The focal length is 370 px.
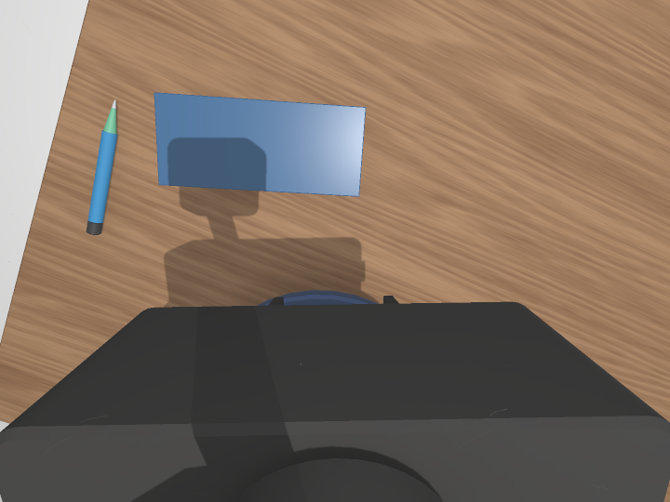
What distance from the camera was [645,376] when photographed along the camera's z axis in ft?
1.164

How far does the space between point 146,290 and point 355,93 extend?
0.776ft

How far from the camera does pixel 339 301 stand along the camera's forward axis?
0.299m

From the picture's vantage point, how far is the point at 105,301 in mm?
321

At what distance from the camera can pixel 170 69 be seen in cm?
27.9

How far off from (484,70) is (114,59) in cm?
27.6

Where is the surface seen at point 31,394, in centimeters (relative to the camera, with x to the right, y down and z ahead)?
(-27.6, 13.0, 34.0)

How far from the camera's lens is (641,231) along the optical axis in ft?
1.050

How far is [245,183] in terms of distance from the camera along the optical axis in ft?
0.753

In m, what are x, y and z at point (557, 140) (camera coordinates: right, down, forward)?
(0.179, -0.088, 0.300)

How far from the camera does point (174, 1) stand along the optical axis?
26.8 centimetres

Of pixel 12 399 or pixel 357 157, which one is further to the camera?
pixel 12 399

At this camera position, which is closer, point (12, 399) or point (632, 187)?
point (632, 187)

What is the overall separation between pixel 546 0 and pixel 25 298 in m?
0.477

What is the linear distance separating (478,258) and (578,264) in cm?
8.8

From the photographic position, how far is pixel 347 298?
0.250 meters

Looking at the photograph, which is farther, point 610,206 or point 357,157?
point 610,206
